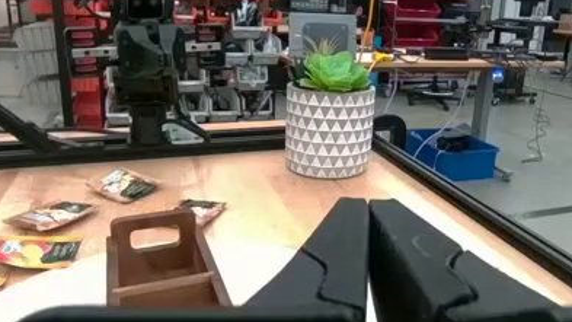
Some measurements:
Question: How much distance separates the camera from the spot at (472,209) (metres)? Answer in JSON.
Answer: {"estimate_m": 0.564}

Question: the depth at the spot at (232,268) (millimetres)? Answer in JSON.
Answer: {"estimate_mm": 459}

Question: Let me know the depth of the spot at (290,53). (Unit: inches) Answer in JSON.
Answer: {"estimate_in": 91.2}

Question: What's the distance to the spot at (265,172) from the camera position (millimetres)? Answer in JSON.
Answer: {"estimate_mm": 696}

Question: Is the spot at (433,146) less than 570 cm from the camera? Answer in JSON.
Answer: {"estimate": true}

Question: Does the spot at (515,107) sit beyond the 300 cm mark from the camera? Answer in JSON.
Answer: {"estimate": true}

